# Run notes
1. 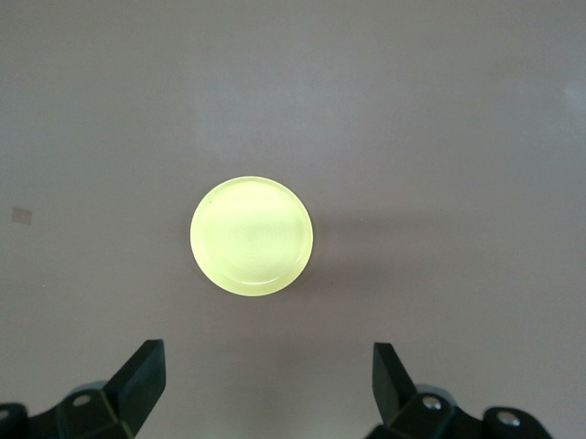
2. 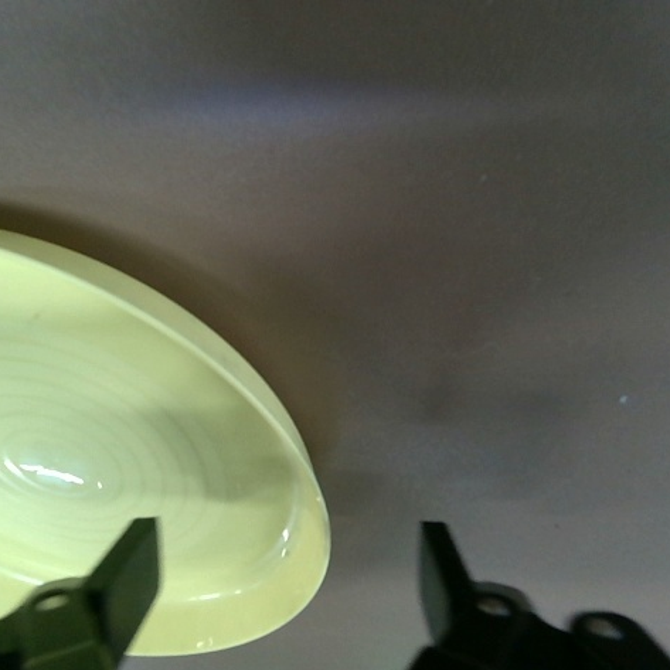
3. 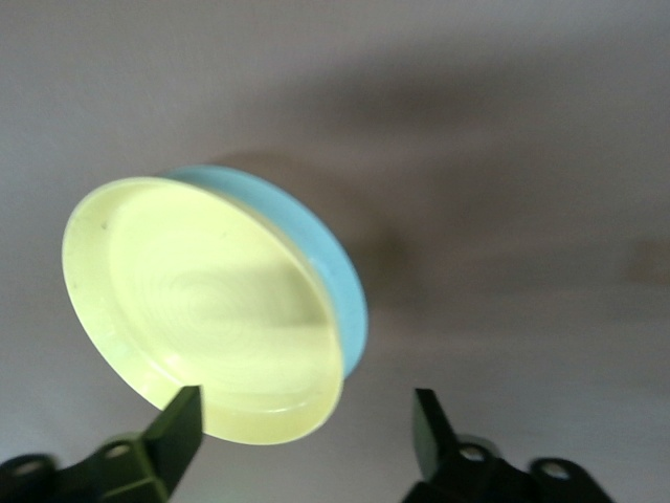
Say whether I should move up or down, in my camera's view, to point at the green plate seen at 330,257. Should be up.
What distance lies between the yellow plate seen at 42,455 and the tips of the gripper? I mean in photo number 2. It's 83 mm.
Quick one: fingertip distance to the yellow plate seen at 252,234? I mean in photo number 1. I'd put it at 391 mm.
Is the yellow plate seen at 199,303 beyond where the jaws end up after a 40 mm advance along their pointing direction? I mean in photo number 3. Yes.
